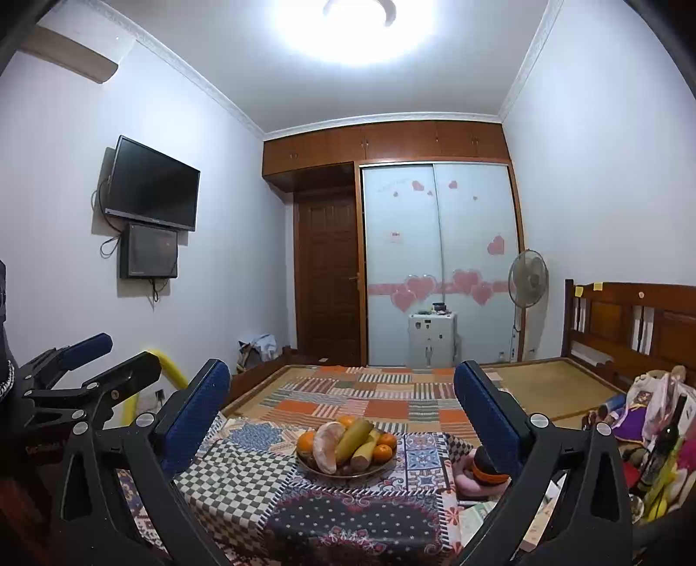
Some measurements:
How far is point (266, 331) from where the picture was taken?
a) 9.0 ft b) 4.5 ft
=> a) 9.0 ft
Do you think point (543, 387) or point (554, 200) is closer to the camera?
a) point (554, 200) b) point (543, 387)
=> b) point (543, 387)
How far off is point (389, 180) from point (162, 432)?
a) 5.7 ft b) 8.5 ft
=> b) 8.5 ft
I'd like the distance from the camera to point (323, 340).
a) 2.8 ft b) 4.3 ft c) 10.4 ft d) 6.7 ft
=> c) 10.4 ft
